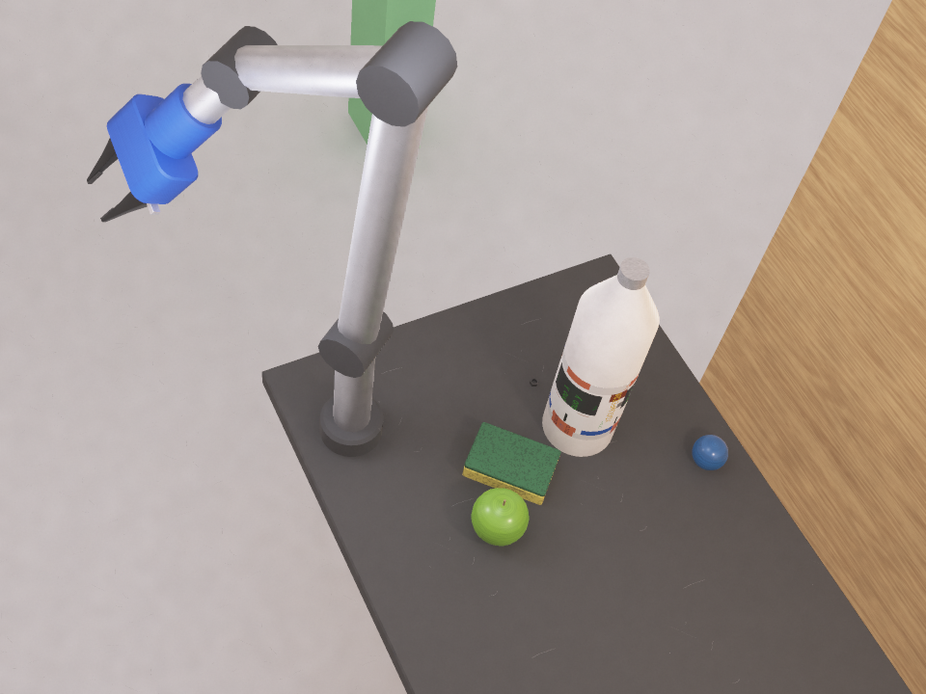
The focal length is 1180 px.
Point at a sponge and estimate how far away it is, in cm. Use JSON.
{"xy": [511, 463], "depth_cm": 137.7}
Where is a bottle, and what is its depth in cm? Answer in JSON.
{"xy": [601, 360], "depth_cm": 125.7}
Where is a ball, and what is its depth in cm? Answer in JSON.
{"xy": [710, 452], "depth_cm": 140.1}
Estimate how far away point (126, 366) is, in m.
2.37
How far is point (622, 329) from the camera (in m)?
1.22
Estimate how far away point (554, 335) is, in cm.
152.1
